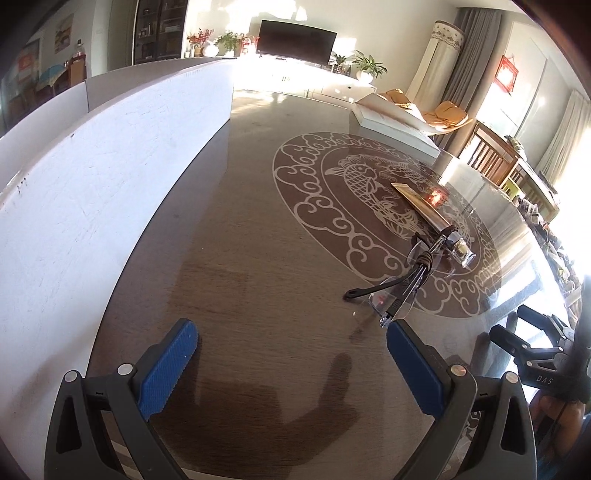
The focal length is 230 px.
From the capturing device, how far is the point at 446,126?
4.711 feet

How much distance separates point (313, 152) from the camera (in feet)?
0.944

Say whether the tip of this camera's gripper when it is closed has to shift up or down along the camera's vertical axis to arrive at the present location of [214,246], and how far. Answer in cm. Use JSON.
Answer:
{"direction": "up", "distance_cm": 4.4}

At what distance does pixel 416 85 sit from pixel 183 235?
3.081 metres

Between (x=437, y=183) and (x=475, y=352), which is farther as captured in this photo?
(x=437, y=183)

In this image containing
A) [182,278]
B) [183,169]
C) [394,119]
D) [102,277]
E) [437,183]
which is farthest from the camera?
[394,119]

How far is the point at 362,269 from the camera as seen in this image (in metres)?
0.183

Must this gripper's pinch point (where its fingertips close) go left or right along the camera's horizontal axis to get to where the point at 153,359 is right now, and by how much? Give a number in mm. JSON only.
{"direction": "left", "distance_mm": 55}

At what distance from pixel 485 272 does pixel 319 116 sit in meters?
0.411

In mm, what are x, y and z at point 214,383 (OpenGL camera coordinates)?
(-44, -72, -113)

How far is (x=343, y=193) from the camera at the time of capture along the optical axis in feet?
0.792

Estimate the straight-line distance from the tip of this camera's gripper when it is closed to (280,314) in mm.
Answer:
18

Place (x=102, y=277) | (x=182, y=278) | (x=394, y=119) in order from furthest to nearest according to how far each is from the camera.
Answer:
(x=394, y=119) → (x=182, y=278) → (x=102, y=277)

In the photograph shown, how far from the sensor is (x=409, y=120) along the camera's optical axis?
1.435 ft

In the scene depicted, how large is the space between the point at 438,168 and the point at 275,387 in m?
0.518

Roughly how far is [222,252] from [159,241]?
5.4 cm

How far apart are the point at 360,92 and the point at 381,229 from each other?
2804 mm

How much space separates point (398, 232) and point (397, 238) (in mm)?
11

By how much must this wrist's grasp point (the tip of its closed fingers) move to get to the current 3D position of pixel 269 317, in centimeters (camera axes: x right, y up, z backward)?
(-1.3, -0.4, -1.4)

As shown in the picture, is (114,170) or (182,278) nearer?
(114,170)

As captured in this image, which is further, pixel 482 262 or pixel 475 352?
pixel 482 262

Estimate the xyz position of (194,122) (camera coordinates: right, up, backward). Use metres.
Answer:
(-0.100, 0.143, -0.194)

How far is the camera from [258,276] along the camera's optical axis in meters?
0.161

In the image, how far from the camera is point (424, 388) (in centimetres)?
6.7

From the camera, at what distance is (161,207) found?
0.591ft

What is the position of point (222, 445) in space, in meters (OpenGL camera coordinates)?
(-0.038, -0.104, -0.092)

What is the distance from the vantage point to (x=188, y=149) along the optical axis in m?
0.207
